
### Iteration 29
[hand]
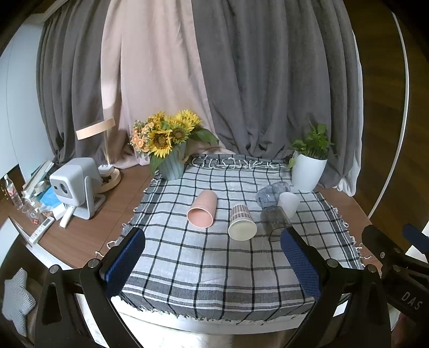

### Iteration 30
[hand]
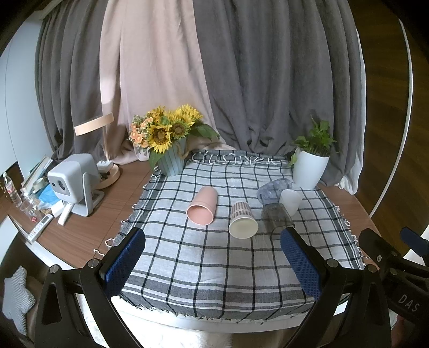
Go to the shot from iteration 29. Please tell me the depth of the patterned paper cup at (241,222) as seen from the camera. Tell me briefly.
Roughly 400 millimetres from the viewpoint.
